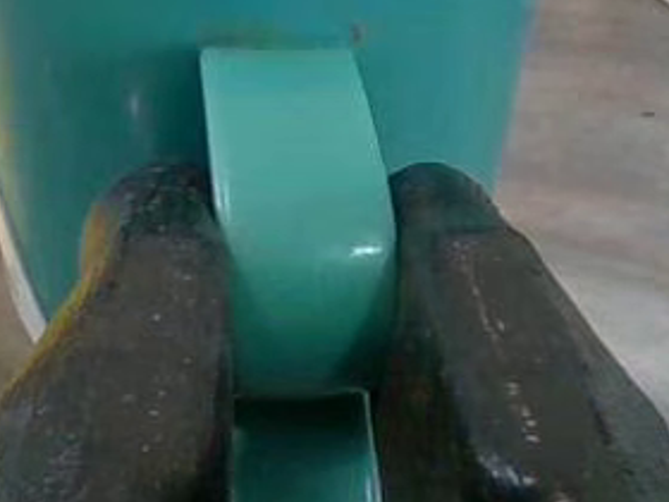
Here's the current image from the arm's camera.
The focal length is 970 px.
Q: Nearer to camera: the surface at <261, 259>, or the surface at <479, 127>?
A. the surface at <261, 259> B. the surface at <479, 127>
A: A
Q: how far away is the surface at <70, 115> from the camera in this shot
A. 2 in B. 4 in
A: B
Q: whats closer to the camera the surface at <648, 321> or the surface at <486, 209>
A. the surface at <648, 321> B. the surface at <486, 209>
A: B
